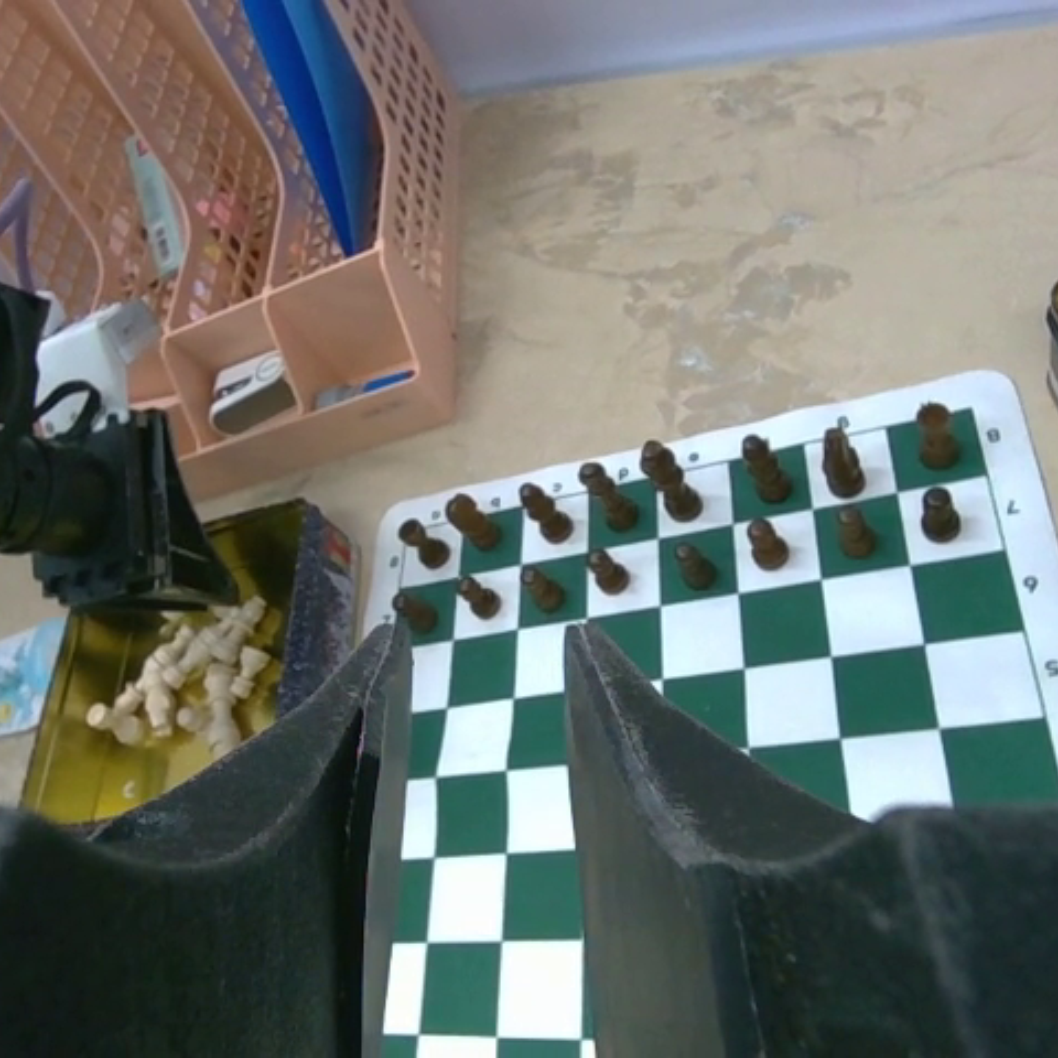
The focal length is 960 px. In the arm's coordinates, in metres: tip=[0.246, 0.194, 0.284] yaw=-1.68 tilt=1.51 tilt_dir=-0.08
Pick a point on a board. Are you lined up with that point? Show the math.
Board: at (889, 671)
Spot straight below the gripper: (829, 961)
Offset right in the picture: about 0.045 m
Offset up in the picture: about 0.107 m
Picture right, in the arm's axes = (cos(yaw), sin(yaw)) = (cos(-1.68), sin(-1.68)) = (-0.109, -0.994)
Picture up, in the arm's axes = (-sin(yaw), cos(yaw)) = (0.994, -0.109)
Move = offset right * picture right + offset up * picture up = 0.045 * (-0.109, -0.994) + 0.107 * (0.994, -0.109) = (0.101, -0.056) m
Target = tip + move = (0.246, 0.194) + (0.101, -0.056) = (0.347, 0.138) m
Distance to move = sqrt(0.101^2 + (-0.056)^2) = 0.115 m
Lined up (within 0.02 m)? 0.115 >= 0.02, so no
